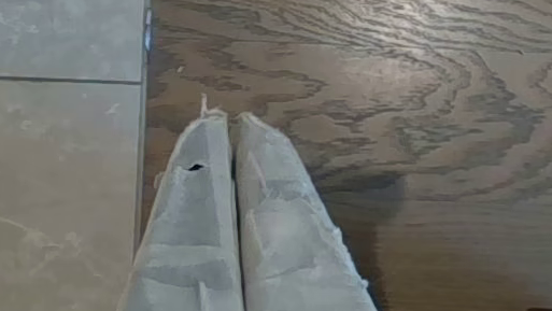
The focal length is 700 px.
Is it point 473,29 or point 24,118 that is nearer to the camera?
point 24,118

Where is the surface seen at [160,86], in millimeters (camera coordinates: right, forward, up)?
(-97, 583, 59)

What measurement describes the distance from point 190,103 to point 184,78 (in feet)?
0.074

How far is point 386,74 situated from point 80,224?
0.289m

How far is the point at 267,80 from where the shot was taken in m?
0.595

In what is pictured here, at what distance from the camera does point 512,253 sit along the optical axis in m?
0.624

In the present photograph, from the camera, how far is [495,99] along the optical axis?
2.031 ft

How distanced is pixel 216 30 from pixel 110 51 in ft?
0.301

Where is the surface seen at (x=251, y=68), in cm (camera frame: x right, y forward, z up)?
(-2.1, 59.3, 7.4)

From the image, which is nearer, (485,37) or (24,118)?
(24,118)

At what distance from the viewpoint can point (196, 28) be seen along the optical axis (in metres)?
0.586

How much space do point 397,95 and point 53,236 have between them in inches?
12.46

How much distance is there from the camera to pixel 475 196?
0.619 meters

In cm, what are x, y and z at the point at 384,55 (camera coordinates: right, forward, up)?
(9.0, 60.7, 8.4)

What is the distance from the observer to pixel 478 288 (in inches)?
24.47

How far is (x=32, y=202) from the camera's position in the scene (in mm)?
570

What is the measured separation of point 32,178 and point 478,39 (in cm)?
39.4

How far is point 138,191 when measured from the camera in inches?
22.69

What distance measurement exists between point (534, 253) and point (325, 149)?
199 mm

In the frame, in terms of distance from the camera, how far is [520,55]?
0.621m
